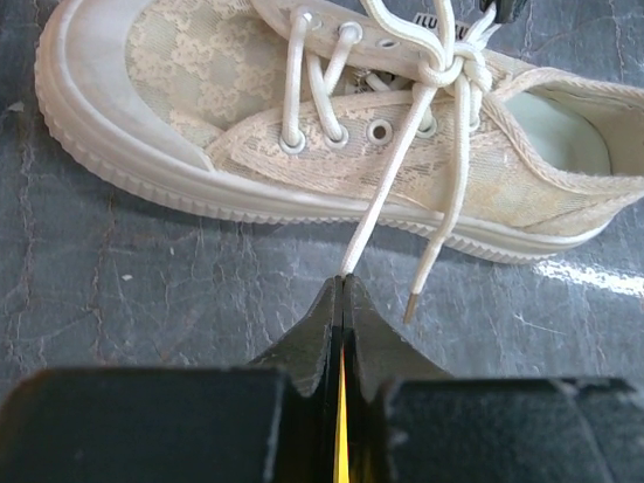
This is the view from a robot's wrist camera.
(1) Distance of the spot at (x=285, y=204) relative to the spot at (x=332, y=82)?
A) 47 mm
B) 25 mm
Solution: A
(2) Distance of the spot at (x=172, y=81) relative to the spot at (x=387, y=366)?
A) 251 mm
B) 131 mm
Solution: B
(3) Distance of the spot at (x=73, y=103) relative to the spot at (x=575, y=374)?
A) 185 mm
B) 263 mm
C) 92 mm
D) 130 mm
Solution: B
(4) Estimate how far from the lens the spot at (x=73, y=103) is.
A) 278 mm
B) 152 mm
Solution: B
(5) Less than 320 mm between the lens and the spot at (x=400, y=190)?
A) Yes
B) No
Solution: A
(6) Which has the lower depth value, the spot at (x=575, y=374) or the spot at (x=285, y=204)?
A) the spot at (x=575, y=374)
B) the spot at (x=285, y=204)
Solution: B
(7) What's the distance from my viewpoint to the spot at (x=332, y=82)?
A) 161 mm
B) 107 mm
C) 71 mm
Solution: A
